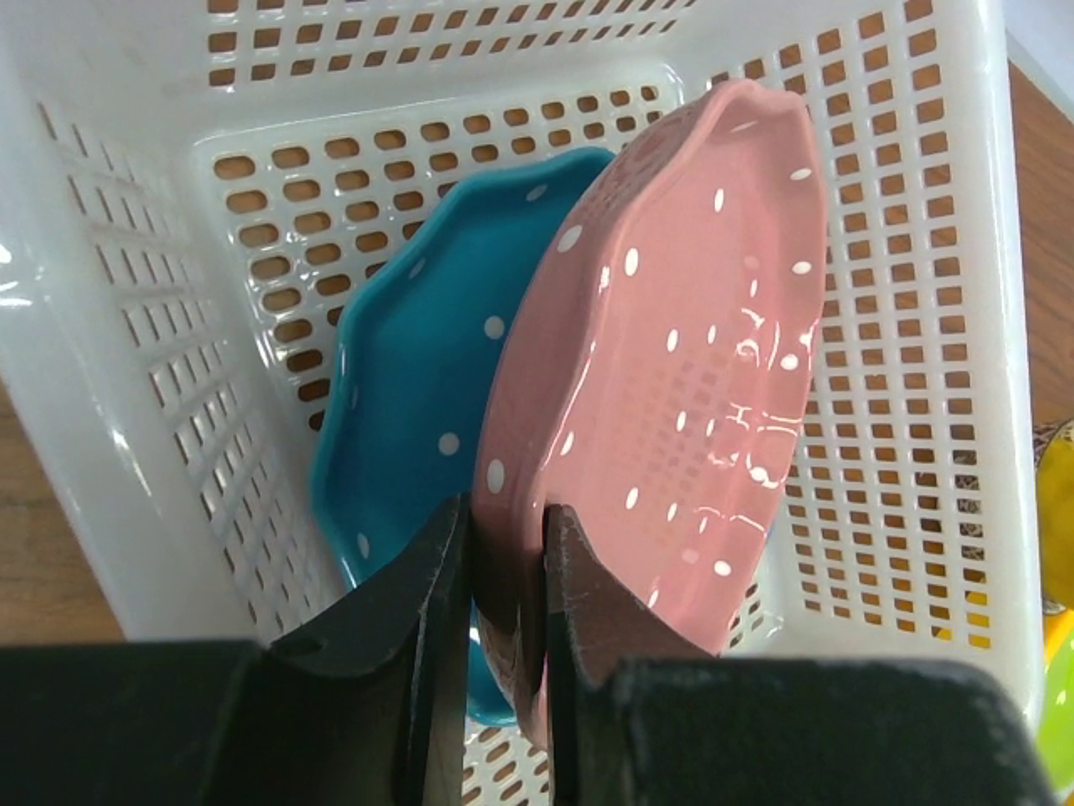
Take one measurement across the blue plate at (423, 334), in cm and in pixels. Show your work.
Real size ≈ 12.6 cm
Edge pixels: (339, 559), (505, 170)
Apparent size = √((505 − 339)² + (559 − 170)²) = 423 px
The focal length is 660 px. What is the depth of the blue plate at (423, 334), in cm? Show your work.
Depth = focal length × real size ÷ apparent size = 660 × 12.6 ÷ 423 = 19.7 cm
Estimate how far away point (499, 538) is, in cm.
11.7
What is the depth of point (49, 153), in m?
0.088
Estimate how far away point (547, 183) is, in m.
0.210
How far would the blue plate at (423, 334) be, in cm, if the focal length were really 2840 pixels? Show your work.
Depth = focal length × real size ÷ apparent size = 2840 × 12.6 ÷ 423 = 84.6 cm
